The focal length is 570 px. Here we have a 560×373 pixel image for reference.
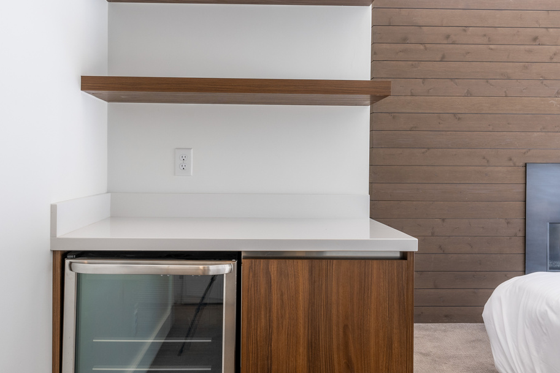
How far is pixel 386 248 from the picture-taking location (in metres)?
1.74

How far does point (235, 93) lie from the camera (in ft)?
6.65

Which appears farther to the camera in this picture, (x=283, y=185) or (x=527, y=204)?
(x=527, y=204)

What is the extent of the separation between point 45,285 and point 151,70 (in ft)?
3.49

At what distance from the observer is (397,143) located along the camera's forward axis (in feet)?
13.3

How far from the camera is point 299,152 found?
2393 mm

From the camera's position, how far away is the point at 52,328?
1.68 meters

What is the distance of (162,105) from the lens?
2.33m

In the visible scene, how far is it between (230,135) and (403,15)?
2.20 m

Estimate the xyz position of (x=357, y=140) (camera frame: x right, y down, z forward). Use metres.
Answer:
(0.33, -0.20, 2.42)

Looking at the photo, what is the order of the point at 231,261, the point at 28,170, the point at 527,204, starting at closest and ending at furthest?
the point at 28,170 < the point at 231,261 < the point at 527,204

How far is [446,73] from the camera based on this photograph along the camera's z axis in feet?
13.3

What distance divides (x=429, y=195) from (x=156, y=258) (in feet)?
9.11

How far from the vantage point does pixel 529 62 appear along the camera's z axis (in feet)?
13.4

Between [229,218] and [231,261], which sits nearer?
[231,261]

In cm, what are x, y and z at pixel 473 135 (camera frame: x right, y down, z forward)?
(137, -37, 409)

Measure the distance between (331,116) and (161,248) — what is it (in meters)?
1.04

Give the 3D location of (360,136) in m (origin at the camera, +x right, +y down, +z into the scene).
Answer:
(0.34, -0.22, 2.42)

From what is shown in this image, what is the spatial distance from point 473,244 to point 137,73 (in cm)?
281

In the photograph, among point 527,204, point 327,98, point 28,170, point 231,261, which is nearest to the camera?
point 28,170

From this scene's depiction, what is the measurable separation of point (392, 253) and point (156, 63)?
1.26 meters

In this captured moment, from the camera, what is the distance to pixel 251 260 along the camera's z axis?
1.72 m

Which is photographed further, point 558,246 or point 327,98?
point 558,246
